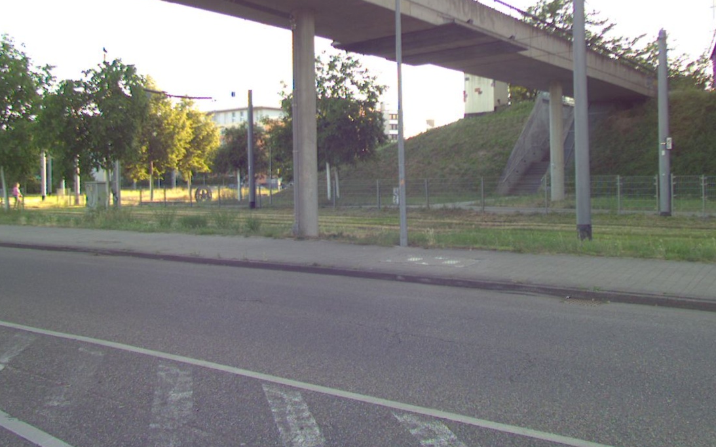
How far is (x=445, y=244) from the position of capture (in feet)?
46.6

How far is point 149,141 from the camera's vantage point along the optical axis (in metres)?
51.7

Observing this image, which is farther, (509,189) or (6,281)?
(509,189)

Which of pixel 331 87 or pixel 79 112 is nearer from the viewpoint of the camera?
pixel 79 112

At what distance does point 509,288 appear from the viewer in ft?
32.2

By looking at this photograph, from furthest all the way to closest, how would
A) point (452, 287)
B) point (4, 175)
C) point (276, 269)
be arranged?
point (4, 175)
point (276, 269)
point (452, 287)

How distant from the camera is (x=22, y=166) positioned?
26801 mm

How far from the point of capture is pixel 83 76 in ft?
74.4

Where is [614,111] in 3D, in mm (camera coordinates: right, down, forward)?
(15204, -6493, 39379)

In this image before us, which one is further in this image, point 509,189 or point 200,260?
point 509,189

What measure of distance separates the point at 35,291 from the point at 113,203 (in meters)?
19.5

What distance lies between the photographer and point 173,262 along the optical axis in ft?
44.6

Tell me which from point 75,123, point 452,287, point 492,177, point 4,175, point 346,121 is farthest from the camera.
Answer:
point 492,177

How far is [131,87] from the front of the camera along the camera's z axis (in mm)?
23358

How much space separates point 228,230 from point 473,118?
98.6 ft

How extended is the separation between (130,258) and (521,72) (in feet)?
64.8

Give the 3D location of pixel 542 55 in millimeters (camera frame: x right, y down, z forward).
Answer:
(7278, -6449, 25870)

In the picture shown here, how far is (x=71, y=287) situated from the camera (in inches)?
379

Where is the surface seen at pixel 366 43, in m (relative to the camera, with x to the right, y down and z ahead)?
(0.27, -5.74, 21.12)

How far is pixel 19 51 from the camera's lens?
27.9 m

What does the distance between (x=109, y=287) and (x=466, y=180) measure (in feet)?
104

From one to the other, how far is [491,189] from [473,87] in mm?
11614

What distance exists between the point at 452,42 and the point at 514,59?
4.37 metres
